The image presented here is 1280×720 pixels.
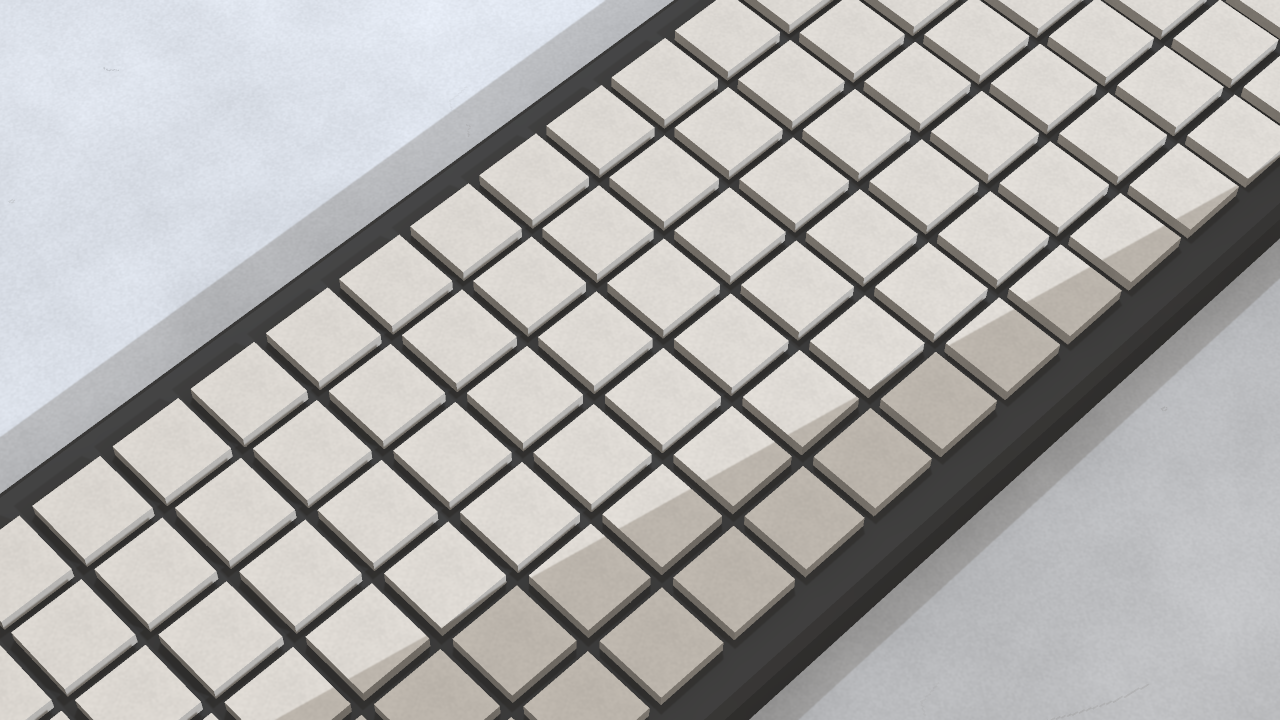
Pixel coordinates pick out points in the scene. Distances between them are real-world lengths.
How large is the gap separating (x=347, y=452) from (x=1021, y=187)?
15.0cm

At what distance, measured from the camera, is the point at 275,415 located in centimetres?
49.1

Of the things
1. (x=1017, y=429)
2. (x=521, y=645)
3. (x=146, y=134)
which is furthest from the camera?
(x=146, y=134)

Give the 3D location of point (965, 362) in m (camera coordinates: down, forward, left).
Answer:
(0.000, 0.501, -0.064)

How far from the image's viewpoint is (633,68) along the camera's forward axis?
1.775 ft

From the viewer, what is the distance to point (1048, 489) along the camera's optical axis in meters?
0.504

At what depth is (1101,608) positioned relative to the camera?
0.489 m

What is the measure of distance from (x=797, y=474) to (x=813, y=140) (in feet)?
0.271

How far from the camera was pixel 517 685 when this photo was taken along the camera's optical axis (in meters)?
0.459

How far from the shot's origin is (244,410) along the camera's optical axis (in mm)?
492

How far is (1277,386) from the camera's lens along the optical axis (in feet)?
1.699

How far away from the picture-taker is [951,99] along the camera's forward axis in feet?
1.764

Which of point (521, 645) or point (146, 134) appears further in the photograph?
point (146, 134)

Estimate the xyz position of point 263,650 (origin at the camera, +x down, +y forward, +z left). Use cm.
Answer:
(5.3, 46.3, 6.9)

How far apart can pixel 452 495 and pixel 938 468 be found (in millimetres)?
94

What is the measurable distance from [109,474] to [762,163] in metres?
0.148

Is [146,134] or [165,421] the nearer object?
[165,421]

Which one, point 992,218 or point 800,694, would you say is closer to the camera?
point 800,694

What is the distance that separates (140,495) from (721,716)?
0.390ft

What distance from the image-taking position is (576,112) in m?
0.534

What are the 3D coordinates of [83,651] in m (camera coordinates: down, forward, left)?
(0.053, 0.462, 0.101)

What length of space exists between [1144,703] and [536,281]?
5.68 inches

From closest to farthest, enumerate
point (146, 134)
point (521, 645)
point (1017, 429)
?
point (521, 645) < point (1017, 429) < point (146, 134)
